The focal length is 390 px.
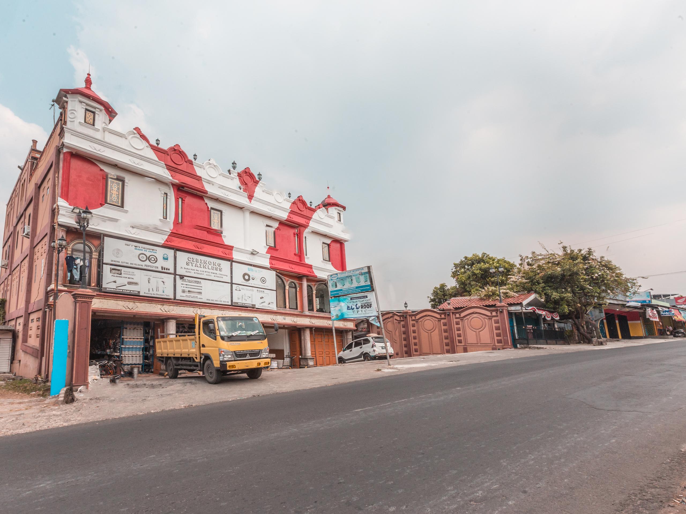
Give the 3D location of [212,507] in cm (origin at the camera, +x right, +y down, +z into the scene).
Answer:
(-110, 211, 322)

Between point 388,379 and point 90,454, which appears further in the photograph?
point 388,379

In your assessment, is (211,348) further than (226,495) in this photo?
Yes

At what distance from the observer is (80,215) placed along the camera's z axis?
12055mm

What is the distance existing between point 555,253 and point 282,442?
33194 mm

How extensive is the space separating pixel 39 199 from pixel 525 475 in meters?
23.4

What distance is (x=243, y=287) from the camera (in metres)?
21.7

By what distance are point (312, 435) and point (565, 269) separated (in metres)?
30.0

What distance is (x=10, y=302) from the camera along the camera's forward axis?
2236 cm

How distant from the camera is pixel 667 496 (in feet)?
11.6

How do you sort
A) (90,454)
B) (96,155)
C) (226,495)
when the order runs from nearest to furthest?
(226,495)
(90,454)
(96,155)

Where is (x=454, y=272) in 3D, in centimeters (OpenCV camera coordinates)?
(1326, 183, 4715)

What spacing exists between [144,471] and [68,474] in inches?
35.8

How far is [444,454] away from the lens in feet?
14.8

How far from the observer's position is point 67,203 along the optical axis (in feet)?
51.1

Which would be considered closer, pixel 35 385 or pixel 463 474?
pixel 463 474

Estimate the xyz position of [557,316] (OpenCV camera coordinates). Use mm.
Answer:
(16791, 4653, 31400)

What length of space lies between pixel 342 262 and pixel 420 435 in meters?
25.5

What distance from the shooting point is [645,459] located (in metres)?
4.48

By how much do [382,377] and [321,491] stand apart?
414 inches

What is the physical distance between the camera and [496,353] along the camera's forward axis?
78.0 ft

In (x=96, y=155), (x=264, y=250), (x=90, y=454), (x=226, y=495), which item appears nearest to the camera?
(x=226, y=495)

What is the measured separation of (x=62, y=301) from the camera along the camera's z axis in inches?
496
